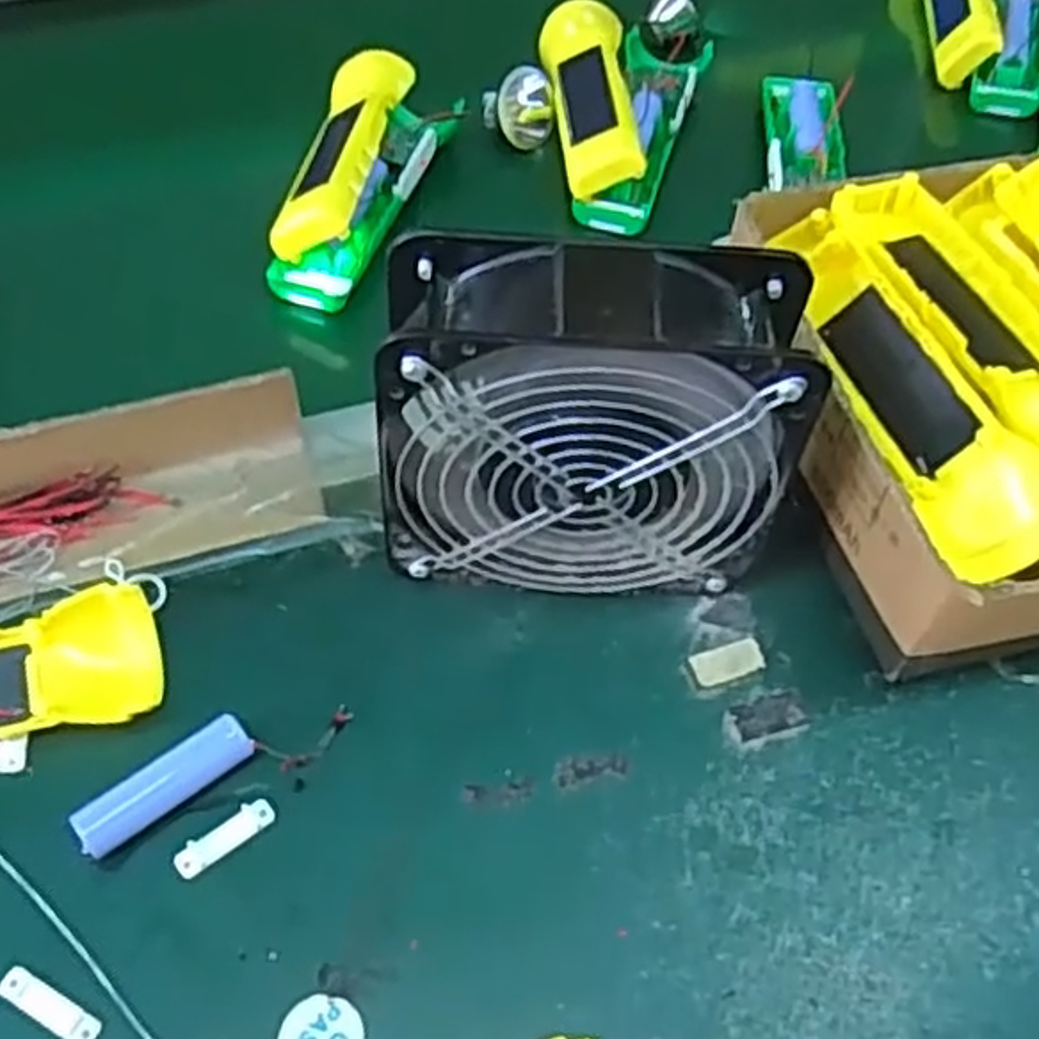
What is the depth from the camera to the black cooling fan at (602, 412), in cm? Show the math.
Edges: (374, 384), (831, 384)
Physical size across the line of sight ≈ 17.5 cm
Apparent size = 831 − 374 = 457 px
Focal length ≈ 1120 px
Depth = focal length × physical size ÷ apparent size = 1120 × 17.5 ÷ 457 = 42.9 cm
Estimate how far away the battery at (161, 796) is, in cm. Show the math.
Edges: (78, 843), (245, 731)
Physical size across the line of sight ≈ 7.3 cm
Apparent size = √((245 − 78)² + (843 − 731)²) = 201 px
Depth = focal length × physical size ÷ apparent size = 1120 × 7.3 ÷ 201 = 40.7 cm
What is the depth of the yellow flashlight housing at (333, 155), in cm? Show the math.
Edges: (388, 49), (291, 262)
Physical size across the line of sight ≈ 12.5 cm
Apparent size = √((388 − 291)² + (262 − 49)²) = 234 px
Depth = focal length × physical size ÷ apparent size = 1120 × 12.5 ÷ 234 = 59.8 cm
